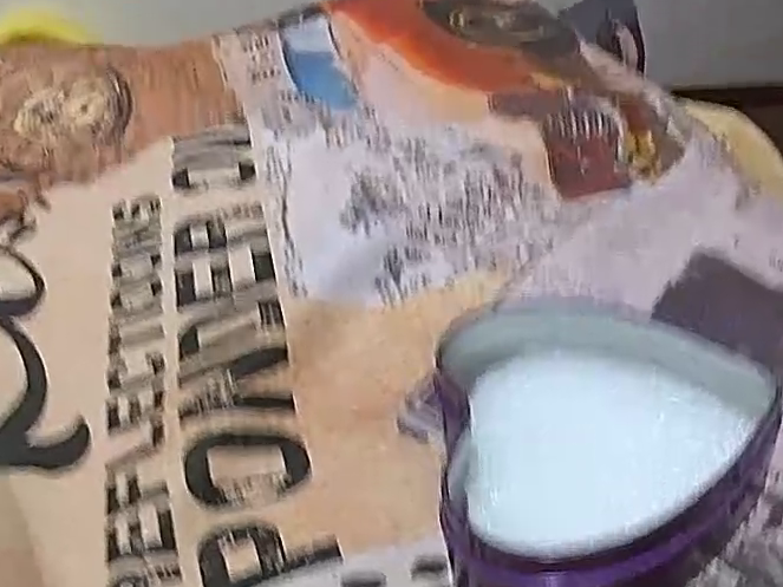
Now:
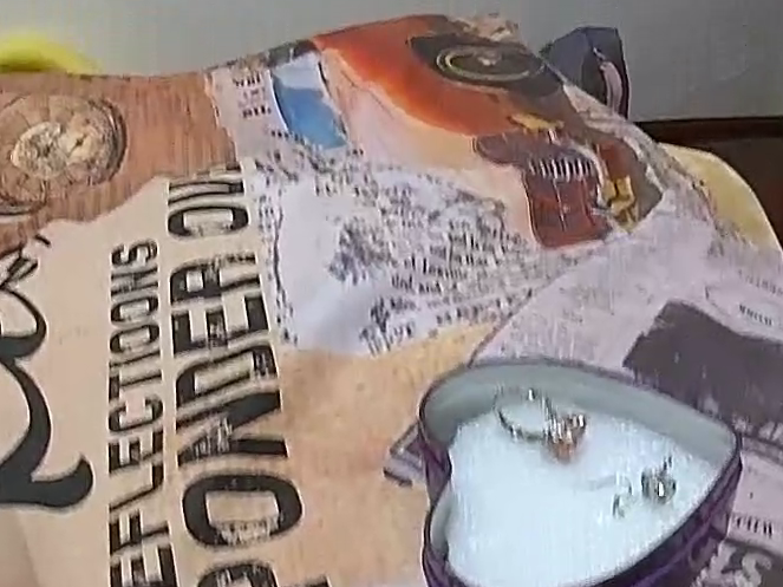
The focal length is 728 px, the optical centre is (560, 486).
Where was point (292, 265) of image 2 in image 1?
[301, 216]
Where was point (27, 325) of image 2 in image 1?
[26, 286]
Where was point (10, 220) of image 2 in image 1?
[11, 186]
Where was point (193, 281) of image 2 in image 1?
[197, 236]
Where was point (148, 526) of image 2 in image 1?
[146, 487]
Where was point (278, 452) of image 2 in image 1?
[285, 407]
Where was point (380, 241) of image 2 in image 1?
[393, 190]
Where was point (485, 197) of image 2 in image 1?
[503, 147]
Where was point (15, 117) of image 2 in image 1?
[18, 85]
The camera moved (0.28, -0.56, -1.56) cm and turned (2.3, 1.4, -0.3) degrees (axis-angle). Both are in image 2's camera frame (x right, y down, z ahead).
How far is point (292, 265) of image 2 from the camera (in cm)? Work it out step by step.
Match in image 1: (301, 216)
Lens distortion: too large to triangulate
Depth by eye ≈ 30.6 cm
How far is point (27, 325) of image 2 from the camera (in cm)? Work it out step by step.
Match in image 1: (26, 286)
Lens distortion: too large to triangulate
Depth by eye ≈ 25.2 cm
